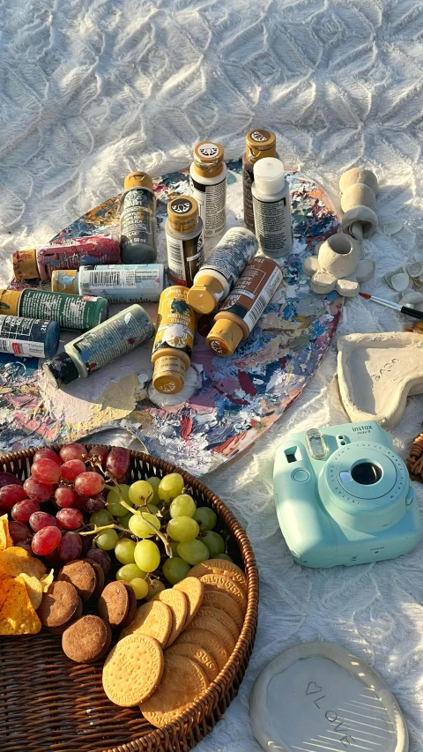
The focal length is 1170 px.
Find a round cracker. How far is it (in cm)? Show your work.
Pixel: (133, 670)
Endpoints: (117, 704), (148, 636)
Size in the image = sqrt((148 - 117)^2 + (704 - 636)^2) = 75 px
True size ≈ 5.8 cm
Distance from the camera = focal length * true size / size in the image = 1170 * 5.8 / 75 = 90.5 cm
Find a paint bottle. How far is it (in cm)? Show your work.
Pixel: (113, 281)
Endpoints: (51, 281), (164, 282)
Size in the image = sqrt((164 - 51)^2 + (282 - 281)^2) = 113 px
True size ≈ 11.2 cm
Distance from the camera = focal length * true size / size in the image = 1170 * 11.2 / 113 = 116.0 cm
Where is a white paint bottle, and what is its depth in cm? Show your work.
Pixel: (271, 208)
Endpoints: (267, 157), (277, 257)
Size in the image = sqrt((277 - 267)^2 + (257 - 157)^2) = 100 px
True size ≈ 10.0 cm
Distance from the camera = focal length * true size / size in the image = 1170 * 10.0 / 100 = 117.0 cm
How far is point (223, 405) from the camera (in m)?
1.10
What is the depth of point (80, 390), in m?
1.12
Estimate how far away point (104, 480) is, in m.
1.00
